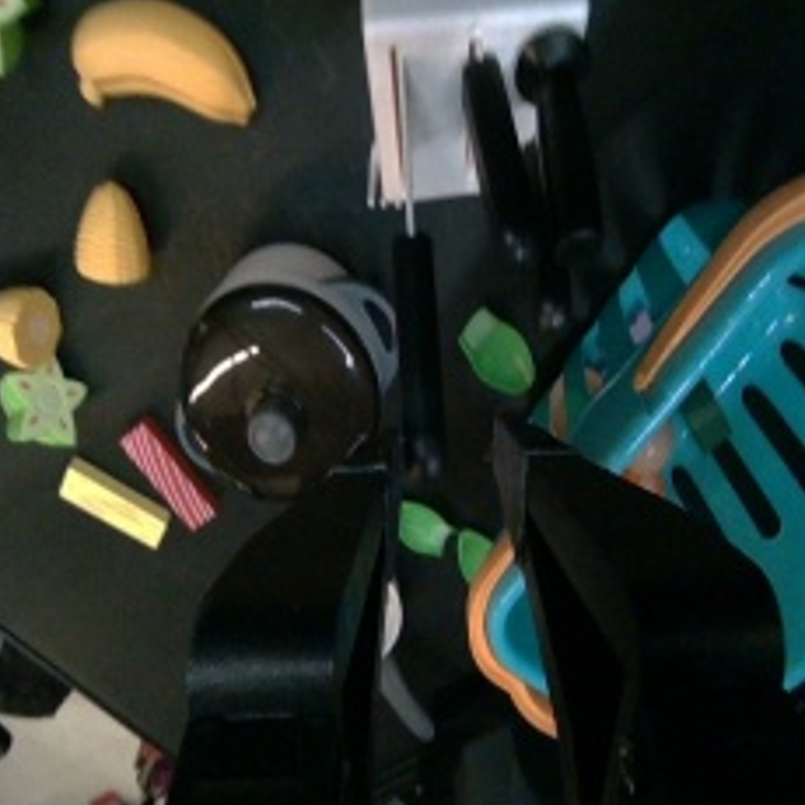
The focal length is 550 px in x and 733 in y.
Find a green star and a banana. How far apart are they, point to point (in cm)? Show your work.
Green star: pixel (40, 404), depth ≈ 34.6 cm
Banana: pixel (127, 43), depth ≈ 25.7 cm
Offset in the image plane ≈ 16.7 cm
Depth offset = 34.6 - 25.7 = 8.9 cm
Straight-line distance = √(offset in the image plane² + depth offset²) = √(16.7² + 8.9²) = 18.9 cm
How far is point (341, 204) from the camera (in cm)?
32.4
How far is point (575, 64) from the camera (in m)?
0.17
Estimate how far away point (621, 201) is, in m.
0.33
